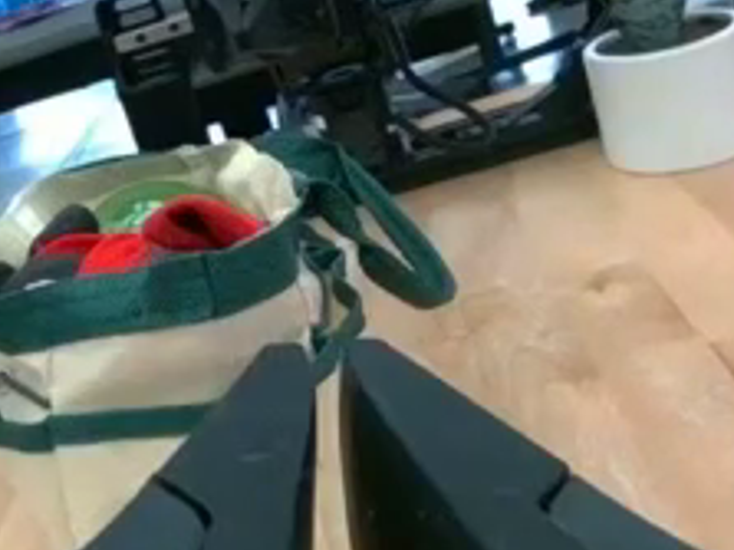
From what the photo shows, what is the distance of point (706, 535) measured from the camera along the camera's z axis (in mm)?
375

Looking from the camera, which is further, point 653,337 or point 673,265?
point 673,265

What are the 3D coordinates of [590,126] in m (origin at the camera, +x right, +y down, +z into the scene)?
(0.151, -0.103, 0.757)

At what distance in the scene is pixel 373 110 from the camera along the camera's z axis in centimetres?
76.3

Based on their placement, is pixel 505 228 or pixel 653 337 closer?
pixel 653 337

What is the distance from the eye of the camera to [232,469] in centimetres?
7.6

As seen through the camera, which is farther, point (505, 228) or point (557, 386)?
point (505, 228)

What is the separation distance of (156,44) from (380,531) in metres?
0.519

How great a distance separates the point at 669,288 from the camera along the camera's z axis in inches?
21.03

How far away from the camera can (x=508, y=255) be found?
2.029 ft

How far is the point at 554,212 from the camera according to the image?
656 mm

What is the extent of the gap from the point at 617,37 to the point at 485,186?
4.95 inches

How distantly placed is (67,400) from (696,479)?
22.4 cm

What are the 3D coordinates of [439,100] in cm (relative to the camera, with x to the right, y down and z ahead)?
(5.5, -13.9, 85.1)

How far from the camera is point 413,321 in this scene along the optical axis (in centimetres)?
57.6

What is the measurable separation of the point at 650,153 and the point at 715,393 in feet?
0.827

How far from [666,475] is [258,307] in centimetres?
17.8

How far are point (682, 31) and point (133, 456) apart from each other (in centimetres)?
48.8

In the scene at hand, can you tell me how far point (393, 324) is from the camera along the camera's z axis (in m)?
0.578

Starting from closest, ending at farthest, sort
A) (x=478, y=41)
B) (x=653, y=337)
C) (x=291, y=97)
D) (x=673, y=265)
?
(x=653, y=337) < (x=673, y=265) < (x=291, y=97) < (x=478, y=41)

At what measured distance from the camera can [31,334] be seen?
12.78 inches

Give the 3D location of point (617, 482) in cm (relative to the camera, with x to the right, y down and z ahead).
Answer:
(8.9, 7.4, 41.0)

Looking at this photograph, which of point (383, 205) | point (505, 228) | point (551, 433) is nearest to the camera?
point (383, 205)
